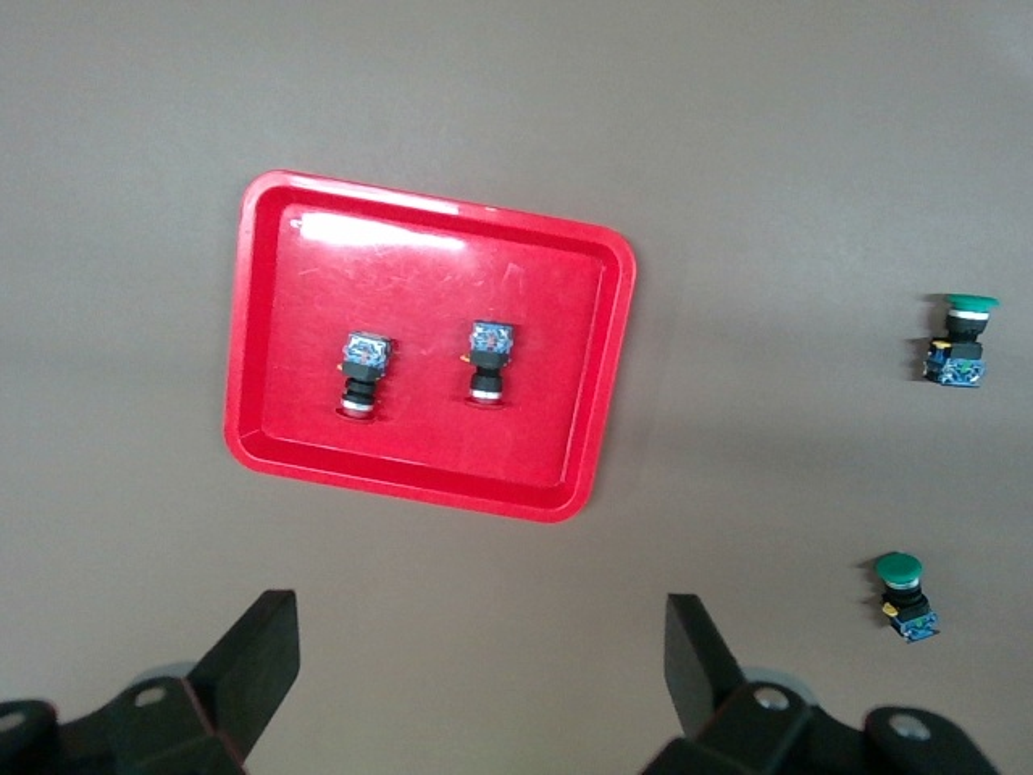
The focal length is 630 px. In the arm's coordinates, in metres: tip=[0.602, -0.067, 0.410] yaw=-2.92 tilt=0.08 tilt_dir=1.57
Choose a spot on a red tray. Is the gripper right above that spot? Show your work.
Red tray: at (549, 428)
Where the gripper would land: (518, 386)
Error right in the picture ≈ 0.028 m
Error up in the picture ≈ -0.040 m
Picture right, in the arm's axes = (cos(yaw), sin(yaw)) = (cos(-2.92), sin(-2.92)) = (-0.976, -0.220)
Picture up, in the arm's axes = (-sin(yaw), cos(yaw)) = (0.220, -0.976)
Move = error right × picture right + error up × picture up = 0.028 × (-0.976, -0.220) + (-0.040) × (0.220, -0.976) = (-0.036, 0.033) m
New position = tip + move = (0.602, -0.067) + (-0.036, 0.033) = (0.566, -0.034) m
Distance to move = √((-0.036)² + 0.033²) = 0.049 m
Lined up (within 0.02 m)? 0.049 ≥ 0.02, so no
